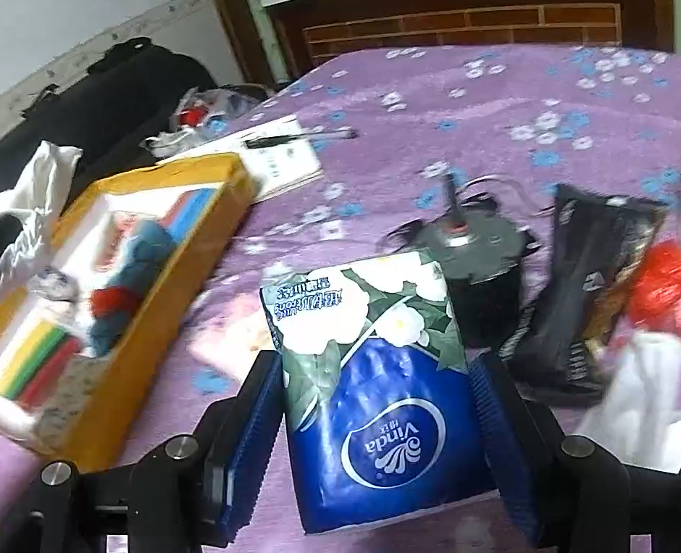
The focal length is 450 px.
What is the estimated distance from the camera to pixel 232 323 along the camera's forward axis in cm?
27.4

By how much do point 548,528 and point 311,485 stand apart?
5.9cm

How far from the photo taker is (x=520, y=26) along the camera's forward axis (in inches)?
36.96

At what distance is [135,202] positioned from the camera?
18.97 inches

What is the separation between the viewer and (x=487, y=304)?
0.21m

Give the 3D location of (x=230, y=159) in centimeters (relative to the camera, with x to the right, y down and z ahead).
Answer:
(-11.0, -11.3, 41.8)

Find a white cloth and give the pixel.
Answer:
[647, 400]

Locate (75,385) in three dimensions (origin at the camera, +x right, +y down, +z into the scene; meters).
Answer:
(-0.186, 0.078, 0.267)

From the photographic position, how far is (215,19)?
164.9cm

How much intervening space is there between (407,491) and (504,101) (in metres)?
0.45

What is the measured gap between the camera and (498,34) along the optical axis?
0.98 metres

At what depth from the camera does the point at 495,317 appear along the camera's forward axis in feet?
0.72

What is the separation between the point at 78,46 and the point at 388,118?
1.40 metres

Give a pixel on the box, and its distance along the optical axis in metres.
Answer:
(183,248), 0.320 metres

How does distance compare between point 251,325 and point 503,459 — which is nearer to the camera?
point 503,459

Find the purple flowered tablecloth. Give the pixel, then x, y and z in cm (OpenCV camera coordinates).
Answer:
(580,96), at (26.2, -19.6, 40.9)

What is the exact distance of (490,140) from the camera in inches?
15.43

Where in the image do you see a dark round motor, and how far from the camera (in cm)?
(464, 263), 21.4 cm

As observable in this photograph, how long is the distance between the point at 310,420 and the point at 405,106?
46.5 cm

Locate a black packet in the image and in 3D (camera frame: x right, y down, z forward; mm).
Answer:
(587, 283), at (119, 5, 193)

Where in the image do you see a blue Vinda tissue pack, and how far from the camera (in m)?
[373, 387], 0.108 m

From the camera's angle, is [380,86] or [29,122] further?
[29,122]

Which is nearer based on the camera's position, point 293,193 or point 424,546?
point 424,546
